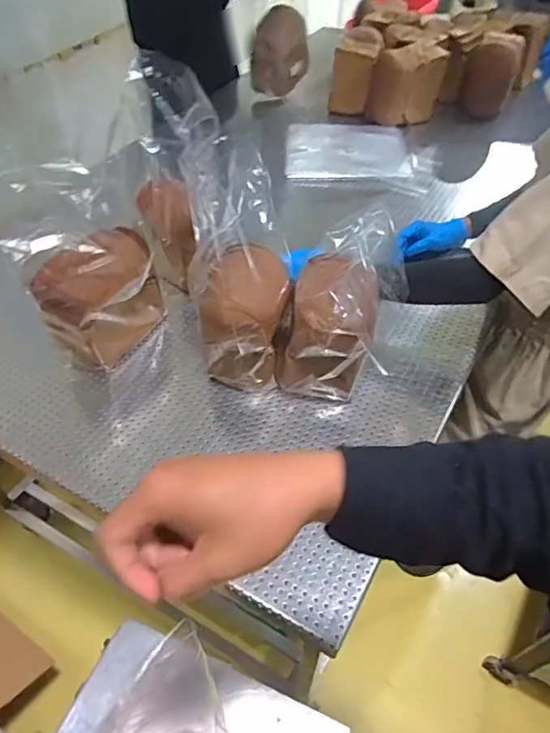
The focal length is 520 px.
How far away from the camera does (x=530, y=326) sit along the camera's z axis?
1.003 meters

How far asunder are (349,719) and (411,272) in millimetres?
1110

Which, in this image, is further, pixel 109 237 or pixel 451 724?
pixel 451 724

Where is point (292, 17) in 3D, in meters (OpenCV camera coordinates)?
(0.048, -0.982, 1.556)

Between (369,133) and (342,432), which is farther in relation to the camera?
(369,133)

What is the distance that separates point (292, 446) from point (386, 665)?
883 millimetres

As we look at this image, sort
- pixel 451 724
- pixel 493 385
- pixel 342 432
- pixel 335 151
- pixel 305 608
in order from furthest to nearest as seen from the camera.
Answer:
pixel 335 151 > pixel 451 724 > pixel 493 385 > pixel 342 432 > pixel 305 608

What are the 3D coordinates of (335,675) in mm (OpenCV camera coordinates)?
(157, 805, 1297)

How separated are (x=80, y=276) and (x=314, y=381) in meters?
0.398

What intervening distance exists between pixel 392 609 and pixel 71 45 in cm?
220.4

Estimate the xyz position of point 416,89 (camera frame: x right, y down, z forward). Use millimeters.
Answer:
(384, -748, 1486)

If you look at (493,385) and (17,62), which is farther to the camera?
(17,62)

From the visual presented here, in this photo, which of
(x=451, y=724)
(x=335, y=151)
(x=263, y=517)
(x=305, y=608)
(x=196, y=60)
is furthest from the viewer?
(x=196, y=60)

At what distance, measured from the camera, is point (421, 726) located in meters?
1.231

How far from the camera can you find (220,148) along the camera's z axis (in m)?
0.791

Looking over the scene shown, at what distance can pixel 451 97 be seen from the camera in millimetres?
1576

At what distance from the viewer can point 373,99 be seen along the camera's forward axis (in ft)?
5.036

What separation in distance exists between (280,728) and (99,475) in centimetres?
41.5

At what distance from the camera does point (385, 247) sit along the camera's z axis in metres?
0.831

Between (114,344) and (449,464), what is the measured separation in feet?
2.305

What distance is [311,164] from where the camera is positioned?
143.6 centimetres

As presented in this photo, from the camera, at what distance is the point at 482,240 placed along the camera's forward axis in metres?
0.813

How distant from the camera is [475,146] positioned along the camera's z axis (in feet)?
4.988
